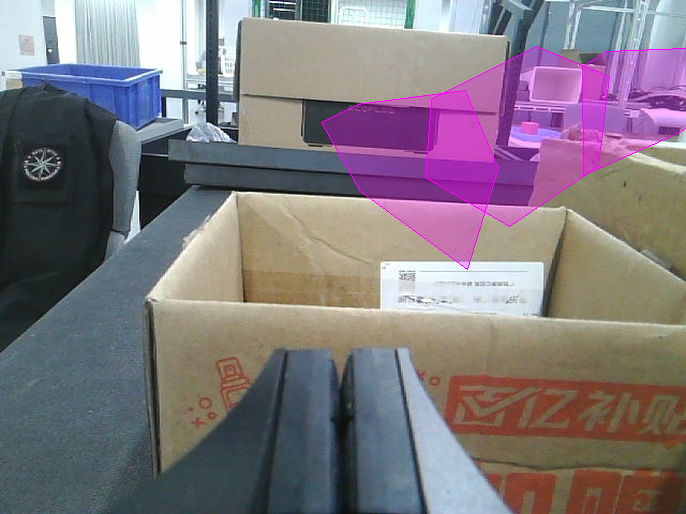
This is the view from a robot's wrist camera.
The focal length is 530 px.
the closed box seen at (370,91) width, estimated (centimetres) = 21.3
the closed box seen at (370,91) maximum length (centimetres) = 47.0
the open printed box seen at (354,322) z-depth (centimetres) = 20.9
